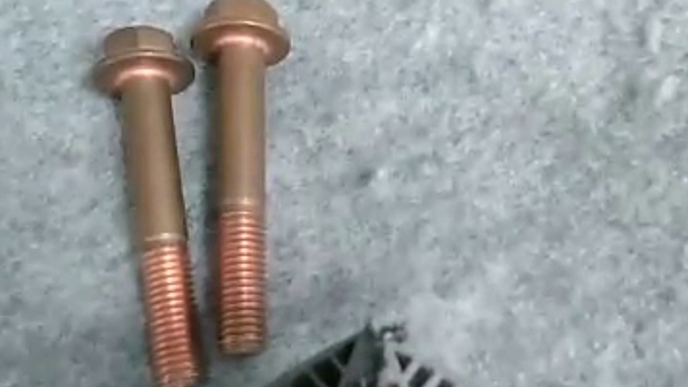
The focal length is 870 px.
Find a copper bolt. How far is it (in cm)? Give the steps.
Position in the image: (141, 68)
Endpoints: (134, 27), (202, 377)
Size in pixels = sqrt((202 - 134)^2 + (377 - 27)^2) = 357 px
Actual size ≈ 7.3 cm
Distance from the camera = focal length * actual size / size in pixels = 870 * 7.3 / 357 = 17.8 cm
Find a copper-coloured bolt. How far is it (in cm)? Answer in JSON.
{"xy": [239, 35], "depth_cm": 17.9}
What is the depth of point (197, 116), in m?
0.186
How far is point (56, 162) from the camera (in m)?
0.183
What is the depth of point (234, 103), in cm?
17.7
